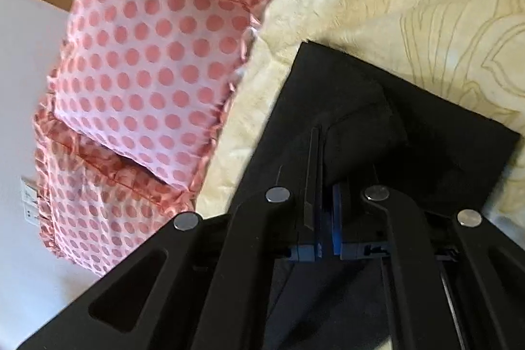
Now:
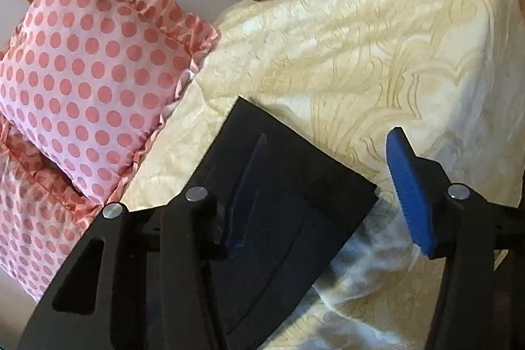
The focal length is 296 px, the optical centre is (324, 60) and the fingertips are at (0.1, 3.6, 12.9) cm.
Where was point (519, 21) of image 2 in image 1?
out of view
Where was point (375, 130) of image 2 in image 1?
[502, 49]
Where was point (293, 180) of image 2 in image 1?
[397, 141]
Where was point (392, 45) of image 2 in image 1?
out of view
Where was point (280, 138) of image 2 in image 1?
[367, 84]
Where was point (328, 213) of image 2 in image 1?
[451, 184]
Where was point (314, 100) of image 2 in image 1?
[404, 22]
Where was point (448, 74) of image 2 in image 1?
out of view
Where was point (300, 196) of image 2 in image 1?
[409, 163]
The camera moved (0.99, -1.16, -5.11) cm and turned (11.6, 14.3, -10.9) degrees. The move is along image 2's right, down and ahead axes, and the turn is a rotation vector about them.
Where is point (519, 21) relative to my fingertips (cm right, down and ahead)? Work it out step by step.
In image 1: out of view, so can't triangulate
Estimated depth ≈ 17.1 cm
Right of the camera ≈ 13.5 cm
Down from the camera ≈ -2.7 cm
From the fingertips = (right, down, depth) - fingertips = (13.5, -2.7, 17.1) - (0.1, 3.6, 12.9) = (13.4, -6.3, 4.2) cm
Between the fingers? no
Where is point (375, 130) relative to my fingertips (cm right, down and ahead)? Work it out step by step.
In image 1: (502, 49)
Lens distortion: too large to triangulate
Estimated depth ≈ 15.5 cm
Right of the camera ≈ 2.8 cm
Down from the camera ≈ 3.8 cm
From the fingertips = (right, down, depth) - fingertips = (2.8, 3.8, 15.5) - (0.1, 3.6, 12.9) = (2.7, 0.2, 2.6) cm
Between the fingers? no
